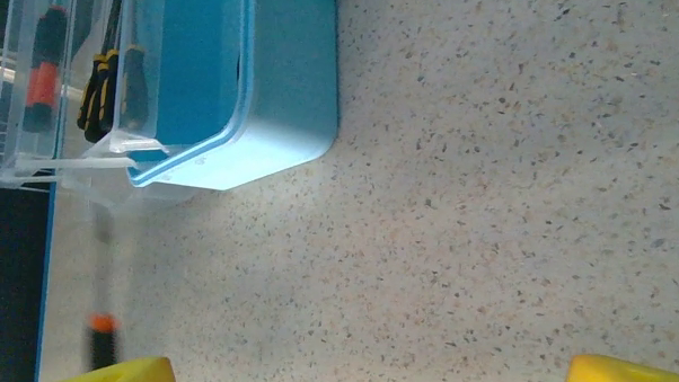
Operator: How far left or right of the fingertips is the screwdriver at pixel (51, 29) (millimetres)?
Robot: About 232 millimetres to the left.
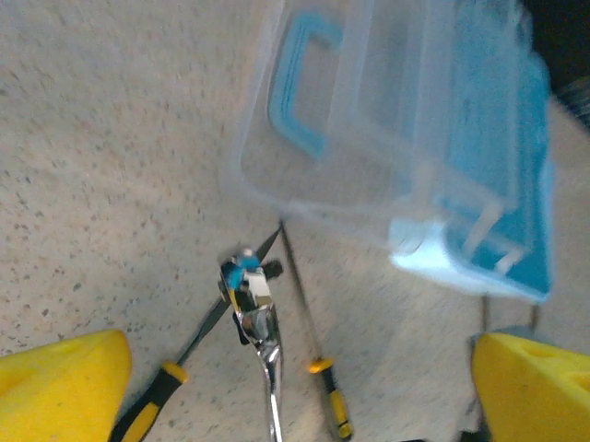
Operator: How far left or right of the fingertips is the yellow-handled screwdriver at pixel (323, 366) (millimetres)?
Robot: About 17 millimetres to the right.
